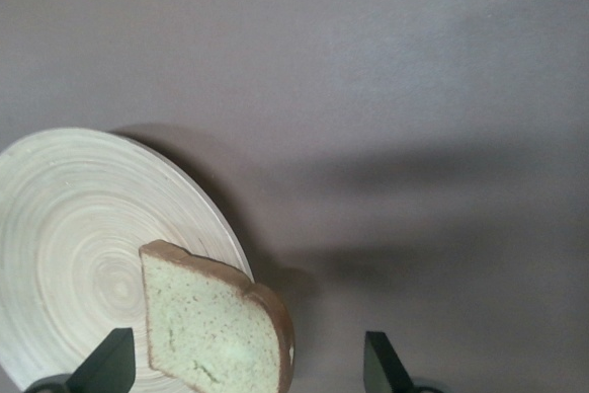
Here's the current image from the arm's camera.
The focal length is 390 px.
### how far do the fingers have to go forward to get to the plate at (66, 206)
around 19.8 cm

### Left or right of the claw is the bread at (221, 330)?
left

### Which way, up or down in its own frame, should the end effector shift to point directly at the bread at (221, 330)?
down

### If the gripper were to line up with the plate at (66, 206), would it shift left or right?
left

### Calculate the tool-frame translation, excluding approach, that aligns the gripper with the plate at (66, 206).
left 18.1 cm / up 3.0 cm

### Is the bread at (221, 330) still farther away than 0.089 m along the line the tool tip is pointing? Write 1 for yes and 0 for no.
1

